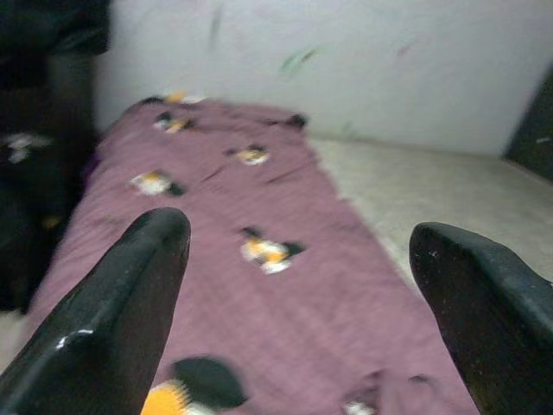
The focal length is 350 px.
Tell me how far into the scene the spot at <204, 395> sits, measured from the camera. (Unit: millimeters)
422 millimeters

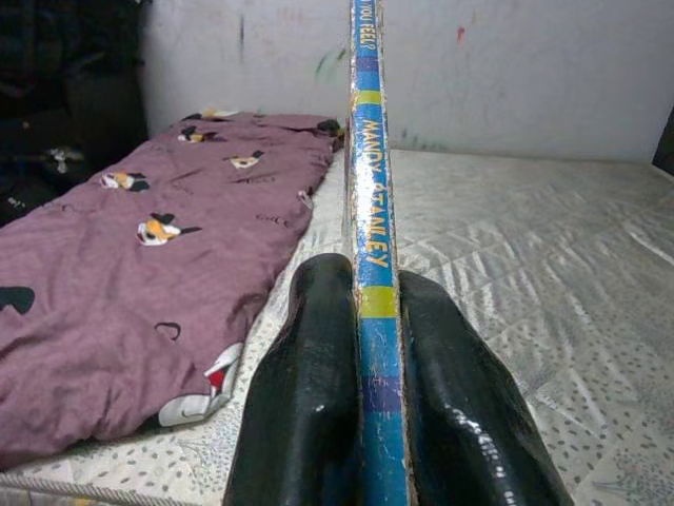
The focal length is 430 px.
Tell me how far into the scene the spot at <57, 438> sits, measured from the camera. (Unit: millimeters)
461 millimeters

